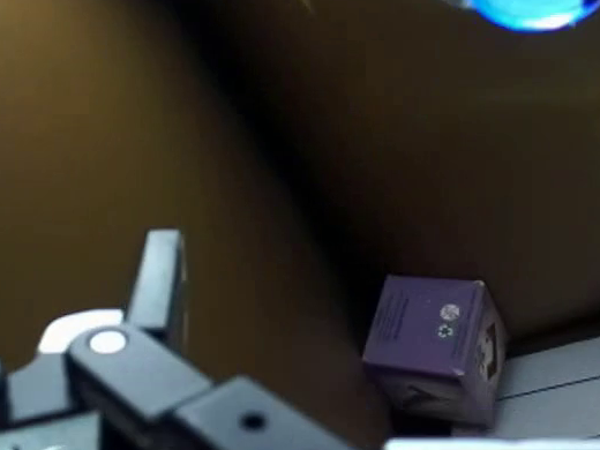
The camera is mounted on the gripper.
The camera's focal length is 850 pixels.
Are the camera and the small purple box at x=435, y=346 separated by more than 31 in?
No
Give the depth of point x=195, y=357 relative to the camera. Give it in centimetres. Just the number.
33.2
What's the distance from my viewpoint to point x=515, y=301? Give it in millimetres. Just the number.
506
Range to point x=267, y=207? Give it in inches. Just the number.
16.9
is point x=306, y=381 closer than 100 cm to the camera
Yes
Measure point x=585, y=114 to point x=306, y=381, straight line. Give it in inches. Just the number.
7.2
